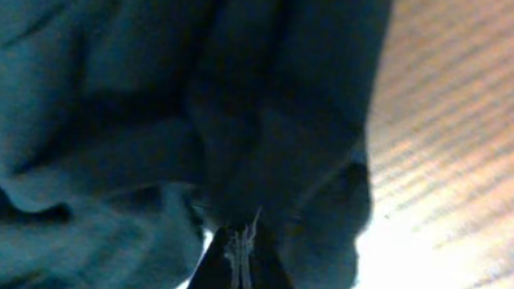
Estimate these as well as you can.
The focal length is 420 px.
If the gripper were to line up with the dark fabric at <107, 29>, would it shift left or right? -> Left
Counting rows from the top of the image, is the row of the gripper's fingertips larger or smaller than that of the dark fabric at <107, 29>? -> Larger
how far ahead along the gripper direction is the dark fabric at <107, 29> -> 54 mm
